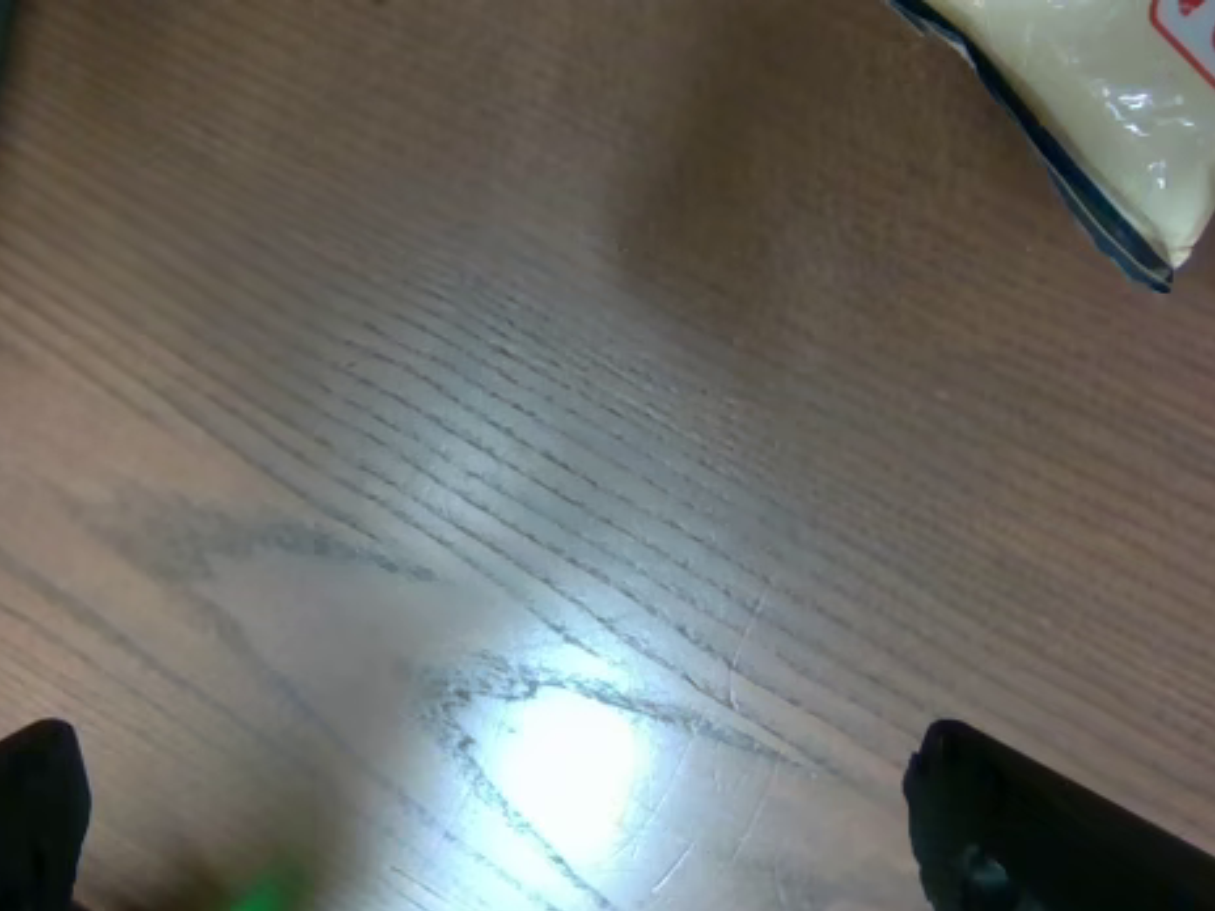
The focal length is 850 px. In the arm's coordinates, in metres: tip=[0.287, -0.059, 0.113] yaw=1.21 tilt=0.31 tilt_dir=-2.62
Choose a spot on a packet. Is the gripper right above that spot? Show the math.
Packet: pixel (1153, 90)
Where the gripper would land: (605, 480)
Offset right in the picture ≈ 0.086 m
Offset up in the picture ≈ 0.083 m
Picture right, in the arm's axes = (cos(yaw), sin(yaw)) = (cos(1.21), sin(1.21)) = (0.353, 0.936)
Picture up, in the arm's axes = (-sin(yaw), cos(yaw)) = (-0.936, 0.353)
Move = offset right × picture right + offset up × picture up = 0.086 × (0.353, 0.936) + 0.083 × (-0.936, 0.353) = (-0.047, 0.110) m
Target = tip + move = (0.287, -0.059) + (-0.047, 0.110) = (0.240, 0.051) m
Length of the move = √((-0.047)² + 0.110²) = 0.120 m
Lined up (within 0.02 m)? 0.120 ≥ 0.02, so no
